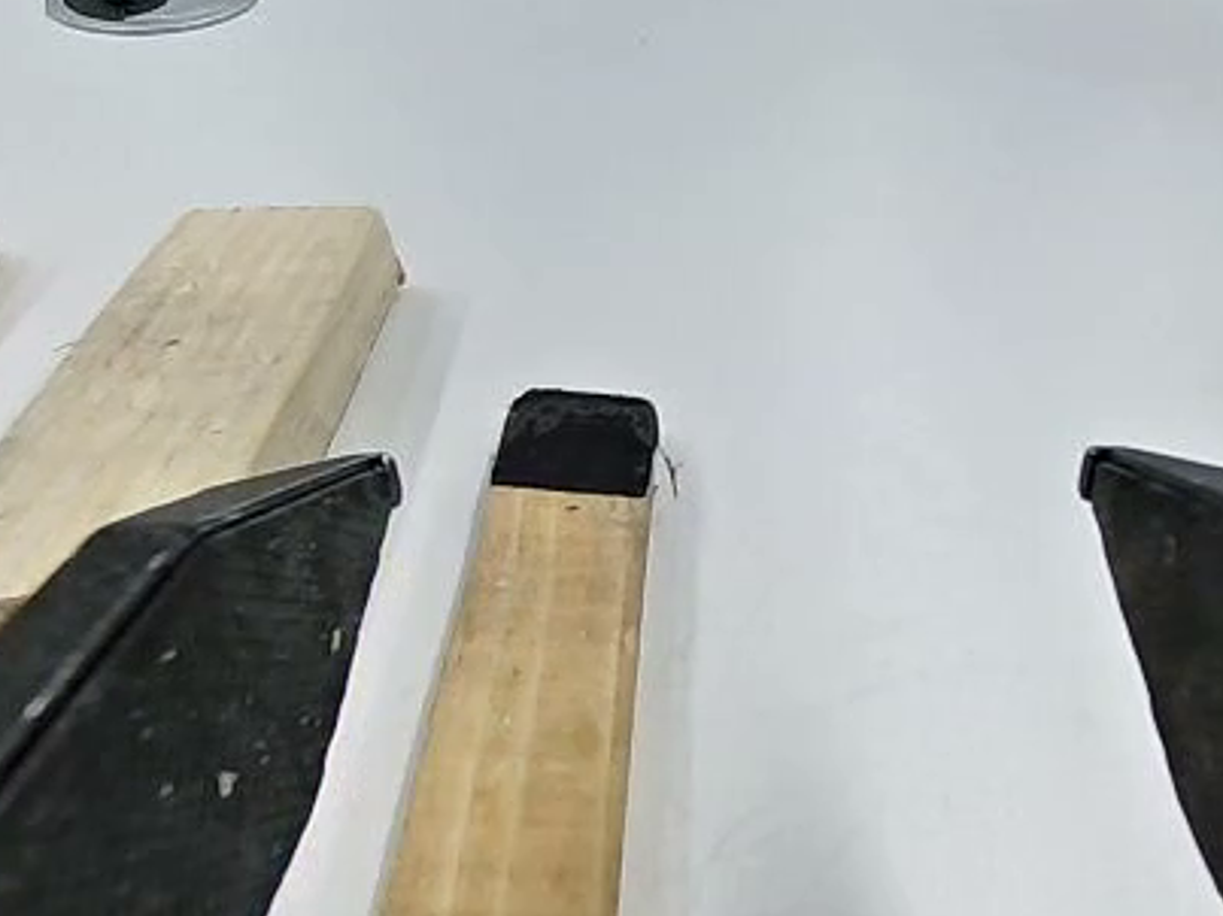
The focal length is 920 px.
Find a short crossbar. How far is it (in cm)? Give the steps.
Pixel: (514, 790)
Edge pixels: (423, 737), (629, 758)
Apparent size = √((629 - 423)² + (758 - 737)²) = 207 px
True size ≈ 2.6 cm
Depth = focal length × true size / apparent size = 920 × 2.6 / 207 = 11.6 cm
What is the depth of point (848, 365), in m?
0.192
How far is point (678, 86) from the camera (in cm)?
27.2
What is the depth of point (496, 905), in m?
0.104
